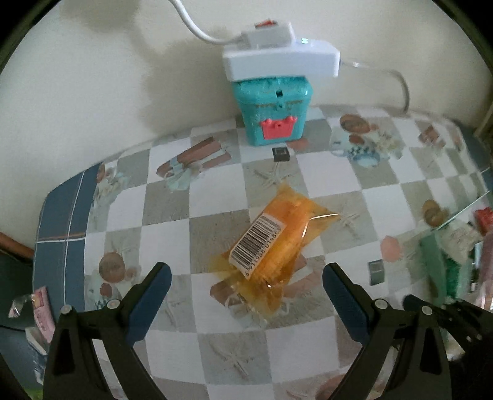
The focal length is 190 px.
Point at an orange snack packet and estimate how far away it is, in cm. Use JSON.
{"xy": [261, 261], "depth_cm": 13.9}
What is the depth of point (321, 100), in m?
0.242
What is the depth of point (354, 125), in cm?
22.8
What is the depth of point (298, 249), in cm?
14.1
